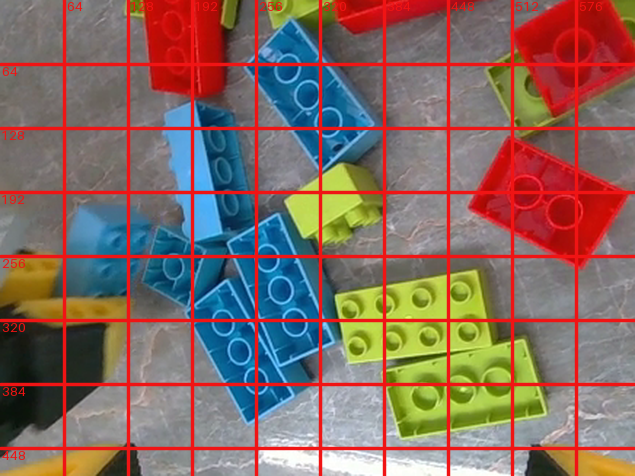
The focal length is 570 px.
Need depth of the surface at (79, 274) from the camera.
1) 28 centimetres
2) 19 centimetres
1
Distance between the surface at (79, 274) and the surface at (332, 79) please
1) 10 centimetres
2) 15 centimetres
2
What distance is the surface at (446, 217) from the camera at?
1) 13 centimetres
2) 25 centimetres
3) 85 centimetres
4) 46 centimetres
2
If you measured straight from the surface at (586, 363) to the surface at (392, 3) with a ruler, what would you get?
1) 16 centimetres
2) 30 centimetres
1
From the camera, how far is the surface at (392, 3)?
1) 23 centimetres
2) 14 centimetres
1
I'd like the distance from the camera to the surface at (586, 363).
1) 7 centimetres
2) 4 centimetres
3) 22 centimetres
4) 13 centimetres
3
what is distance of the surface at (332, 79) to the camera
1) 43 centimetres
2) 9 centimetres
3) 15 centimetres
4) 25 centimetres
4
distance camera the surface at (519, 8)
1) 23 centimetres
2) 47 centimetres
1
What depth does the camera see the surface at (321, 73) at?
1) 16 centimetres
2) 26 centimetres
2
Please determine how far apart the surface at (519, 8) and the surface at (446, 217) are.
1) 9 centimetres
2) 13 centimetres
1
